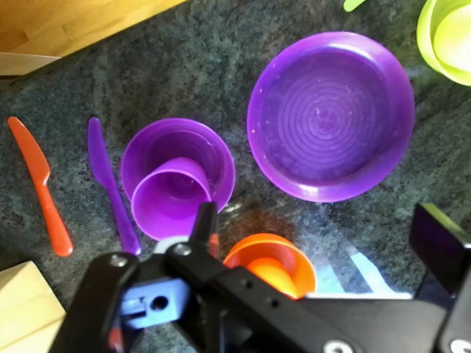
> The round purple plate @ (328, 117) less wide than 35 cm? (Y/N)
Y
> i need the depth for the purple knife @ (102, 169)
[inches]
About 16 in from the camera.
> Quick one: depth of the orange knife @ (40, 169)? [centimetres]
Looks like 41 cm.
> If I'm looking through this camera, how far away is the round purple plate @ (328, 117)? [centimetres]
About 41 cm from the camera.
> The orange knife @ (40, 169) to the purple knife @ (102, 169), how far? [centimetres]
7 cm or so.
